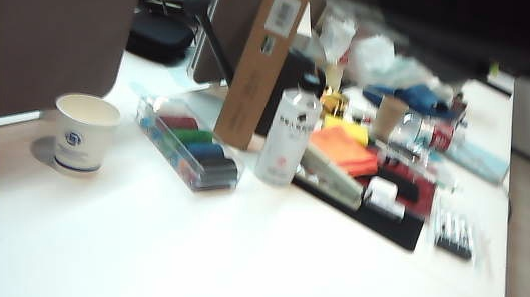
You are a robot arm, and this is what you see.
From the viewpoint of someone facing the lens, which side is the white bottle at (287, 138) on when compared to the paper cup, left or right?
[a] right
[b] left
[b] left

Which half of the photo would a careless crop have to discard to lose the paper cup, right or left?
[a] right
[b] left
[b] left

